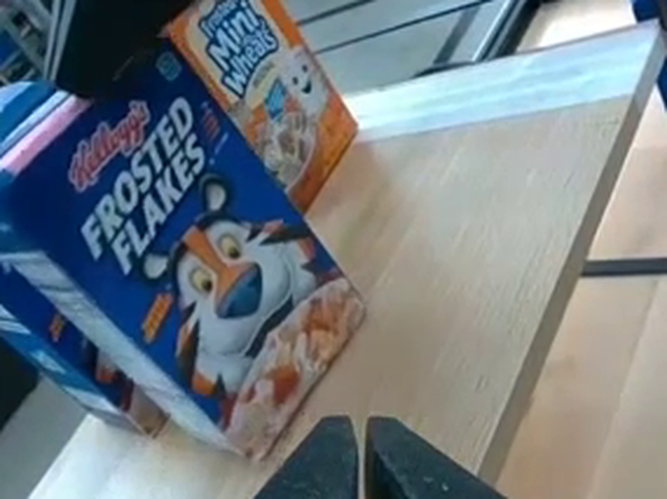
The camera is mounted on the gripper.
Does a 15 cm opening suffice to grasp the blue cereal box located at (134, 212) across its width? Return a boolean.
true

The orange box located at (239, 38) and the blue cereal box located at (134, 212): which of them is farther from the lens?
Looks like the orange box.

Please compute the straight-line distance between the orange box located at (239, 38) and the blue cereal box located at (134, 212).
About 14.4 cm, straight-line.

